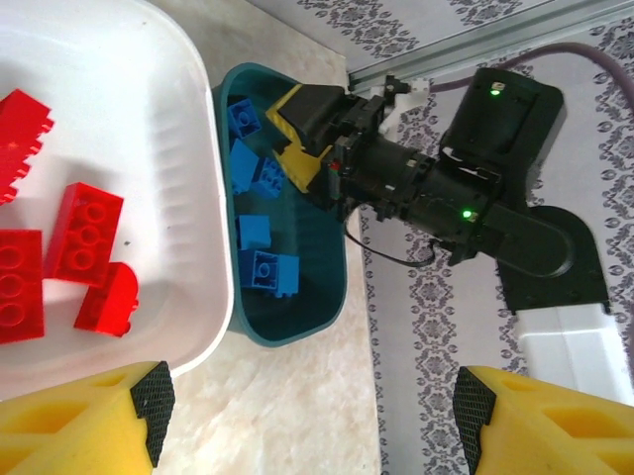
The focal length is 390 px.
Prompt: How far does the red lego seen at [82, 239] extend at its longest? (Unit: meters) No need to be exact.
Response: 0.06 m

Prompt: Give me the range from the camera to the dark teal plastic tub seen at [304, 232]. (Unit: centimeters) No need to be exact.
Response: 45 cm

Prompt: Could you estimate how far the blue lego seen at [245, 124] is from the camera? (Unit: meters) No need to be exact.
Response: 0.37 m

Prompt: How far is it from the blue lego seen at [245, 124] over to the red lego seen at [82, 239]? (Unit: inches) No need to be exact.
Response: 7 in

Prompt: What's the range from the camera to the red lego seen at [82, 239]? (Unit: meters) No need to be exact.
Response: 0.25 m

